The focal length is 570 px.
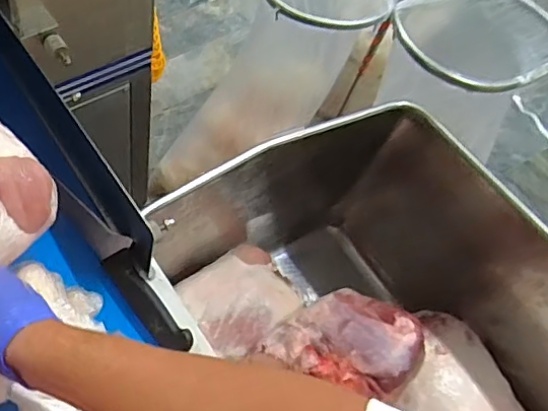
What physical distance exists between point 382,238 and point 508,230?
1.217 feet

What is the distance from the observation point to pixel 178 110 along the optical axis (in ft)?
6.562

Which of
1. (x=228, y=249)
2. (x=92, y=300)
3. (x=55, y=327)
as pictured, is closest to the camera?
(x=55, y=327)

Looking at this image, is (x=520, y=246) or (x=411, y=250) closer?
(x=520, y=246)

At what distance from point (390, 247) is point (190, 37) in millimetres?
1244

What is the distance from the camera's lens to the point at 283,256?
150.7 cm

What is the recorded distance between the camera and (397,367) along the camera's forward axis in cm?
111.3

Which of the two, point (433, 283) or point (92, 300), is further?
point (433, 283)

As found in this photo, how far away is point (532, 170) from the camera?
2128mm

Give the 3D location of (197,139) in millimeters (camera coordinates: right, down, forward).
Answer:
(-226, -190, 1623)

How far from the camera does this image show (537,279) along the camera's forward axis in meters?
1.181

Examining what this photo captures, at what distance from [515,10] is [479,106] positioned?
0.210 meters

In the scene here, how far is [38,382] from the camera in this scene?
387 millimetres

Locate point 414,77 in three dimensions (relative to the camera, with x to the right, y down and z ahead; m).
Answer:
(0.272, -0.264, 1.263)

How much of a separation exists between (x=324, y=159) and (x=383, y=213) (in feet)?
0.627

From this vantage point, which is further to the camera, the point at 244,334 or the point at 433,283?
the point at 433,283

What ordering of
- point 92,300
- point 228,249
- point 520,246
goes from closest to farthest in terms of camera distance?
point 92,300 → point 520,246 → point 228,249

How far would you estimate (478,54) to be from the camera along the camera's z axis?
136.4cm

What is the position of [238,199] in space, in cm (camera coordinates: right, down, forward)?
(-7.9, -1.3, 119.5)

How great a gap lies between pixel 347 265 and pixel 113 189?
106.1 centimetres

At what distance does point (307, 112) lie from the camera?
1586 millimetres

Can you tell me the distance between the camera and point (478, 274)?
1318 mm

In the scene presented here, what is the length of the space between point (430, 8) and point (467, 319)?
0.695m
